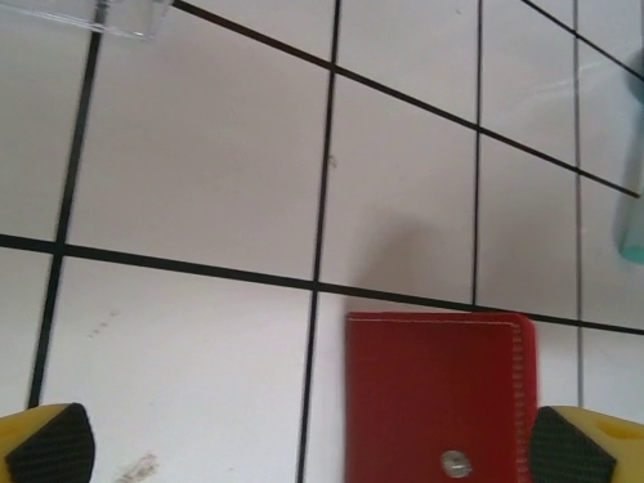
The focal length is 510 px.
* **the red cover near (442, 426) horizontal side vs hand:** Right.
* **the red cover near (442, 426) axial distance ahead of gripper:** 65 mm.
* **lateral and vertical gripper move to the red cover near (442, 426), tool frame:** Right 48 mm and down 67 mm.
